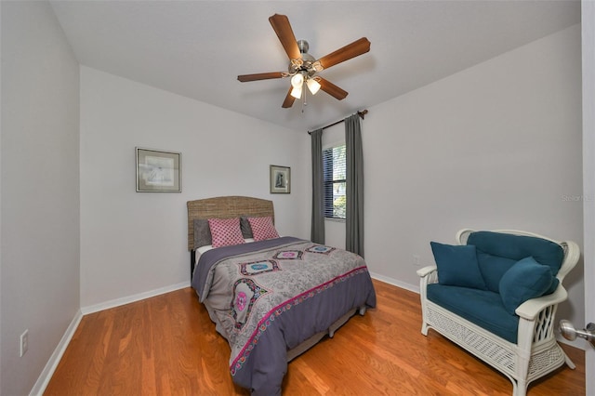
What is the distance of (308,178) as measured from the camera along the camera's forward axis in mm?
4344

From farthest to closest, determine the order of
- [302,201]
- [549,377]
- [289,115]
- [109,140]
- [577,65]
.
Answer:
1. [302,201]
2. [289,115]
3. [109,140]
4. [577,65]
5. [549,377]

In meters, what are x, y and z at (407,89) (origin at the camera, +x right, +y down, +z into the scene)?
(1.45, -1.42, 2.73)

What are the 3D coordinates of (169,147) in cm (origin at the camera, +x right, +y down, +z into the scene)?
(-171, -68, 278)

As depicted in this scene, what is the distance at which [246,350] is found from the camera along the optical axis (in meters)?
1.32

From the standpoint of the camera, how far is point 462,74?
233 cm

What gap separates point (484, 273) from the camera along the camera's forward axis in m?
1.84

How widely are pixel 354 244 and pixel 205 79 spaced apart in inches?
121

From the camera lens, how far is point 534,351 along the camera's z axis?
134 cm

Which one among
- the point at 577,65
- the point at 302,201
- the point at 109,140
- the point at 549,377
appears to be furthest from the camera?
the point at 302,201

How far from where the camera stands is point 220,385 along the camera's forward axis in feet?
4.59

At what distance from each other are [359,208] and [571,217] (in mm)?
2037

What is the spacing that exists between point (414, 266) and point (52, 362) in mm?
3575

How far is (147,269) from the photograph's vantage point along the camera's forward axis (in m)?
2.62

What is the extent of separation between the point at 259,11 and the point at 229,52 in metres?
0.56

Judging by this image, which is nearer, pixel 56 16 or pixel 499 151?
pixel 56 16

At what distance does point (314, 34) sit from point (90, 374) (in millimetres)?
3153

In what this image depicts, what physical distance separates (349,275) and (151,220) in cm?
250

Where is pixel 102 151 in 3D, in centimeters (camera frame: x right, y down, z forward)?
(-220, -53, 235)

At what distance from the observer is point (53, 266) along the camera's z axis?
1604 millimetres

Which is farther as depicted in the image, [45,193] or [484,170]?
[484,170]

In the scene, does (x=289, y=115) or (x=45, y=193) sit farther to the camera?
(x=289, y=115)

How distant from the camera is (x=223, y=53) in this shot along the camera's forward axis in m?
2.04
